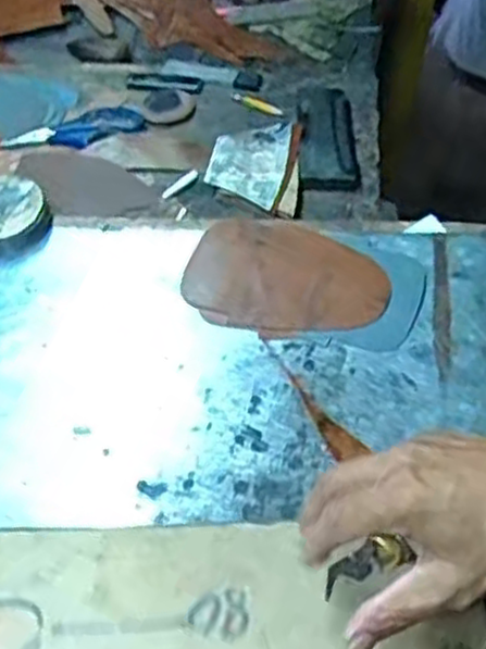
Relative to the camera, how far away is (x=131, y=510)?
0.540 m

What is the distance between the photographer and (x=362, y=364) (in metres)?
0.595

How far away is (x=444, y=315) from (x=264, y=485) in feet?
0.626

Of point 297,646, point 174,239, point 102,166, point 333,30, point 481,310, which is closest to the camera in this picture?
point 297,646

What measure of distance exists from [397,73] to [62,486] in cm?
150.6

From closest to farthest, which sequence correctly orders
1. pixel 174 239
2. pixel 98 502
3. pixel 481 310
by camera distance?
pixel 98 502, pixel 481 310, pixel 174 239

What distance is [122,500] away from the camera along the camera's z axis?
54.7 cm

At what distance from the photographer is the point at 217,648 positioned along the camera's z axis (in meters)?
0.449

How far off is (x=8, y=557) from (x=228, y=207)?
0.359 metres

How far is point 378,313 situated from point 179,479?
19.8 centimetres

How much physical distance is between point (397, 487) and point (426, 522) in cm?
2.2

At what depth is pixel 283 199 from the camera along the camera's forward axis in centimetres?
73.6

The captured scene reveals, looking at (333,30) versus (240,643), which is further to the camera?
(333,30)

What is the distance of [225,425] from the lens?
577mm

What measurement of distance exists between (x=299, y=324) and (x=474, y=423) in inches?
5.92

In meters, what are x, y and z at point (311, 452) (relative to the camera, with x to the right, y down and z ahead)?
(0.047, 0.088, 0.557)

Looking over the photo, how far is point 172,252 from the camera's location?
67.7cm

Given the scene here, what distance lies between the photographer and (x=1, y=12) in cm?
94.9

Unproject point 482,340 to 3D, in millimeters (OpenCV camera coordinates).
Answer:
(178, 12, 593)

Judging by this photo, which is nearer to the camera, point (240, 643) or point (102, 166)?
point (240, 643)

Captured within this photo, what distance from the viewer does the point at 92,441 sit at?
1.902 ft

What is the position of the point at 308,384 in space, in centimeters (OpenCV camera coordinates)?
(4.8, 4.3, 59.0)
